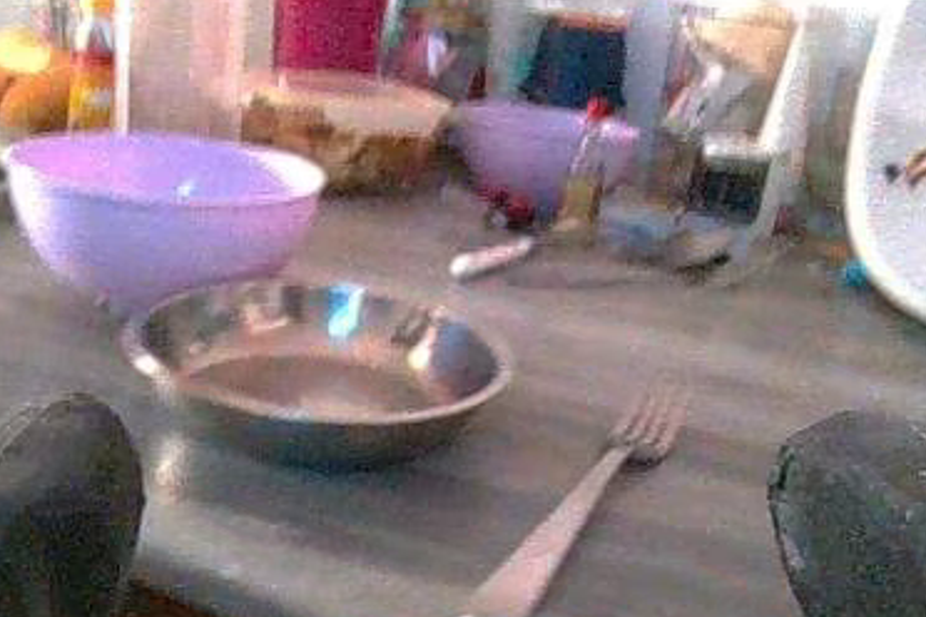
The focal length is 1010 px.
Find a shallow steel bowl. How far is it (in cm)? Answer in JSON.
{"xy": [319, 366], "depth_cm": 40.9}
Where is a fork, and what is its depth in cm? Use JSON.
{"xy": [568, 516], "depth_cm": 33.4}
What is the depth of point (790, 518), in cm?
9.7
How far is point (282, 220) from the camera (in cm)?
41.7
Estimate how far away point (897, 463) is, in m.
0.08
